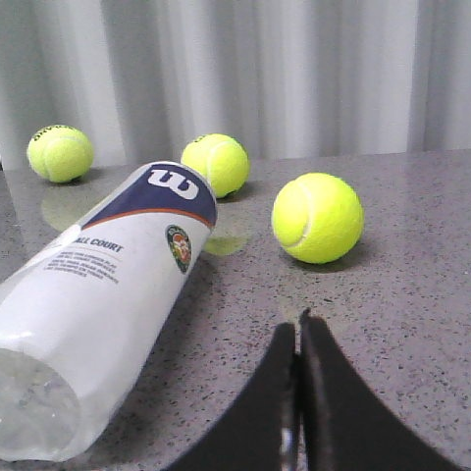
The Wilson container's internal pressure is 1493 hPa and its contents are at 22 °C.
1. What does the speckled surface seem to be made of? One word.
Stone
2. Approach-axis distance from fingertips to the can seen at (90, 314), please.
7.1 centimeters
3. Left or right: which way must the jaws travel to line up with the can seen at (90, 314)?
left
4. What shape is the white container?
A cylinder
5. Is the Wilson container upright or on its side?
The Wilson container is lying on its side.
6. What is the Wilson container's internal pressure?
The Wilson container's internal pressure is 1493 hPa.
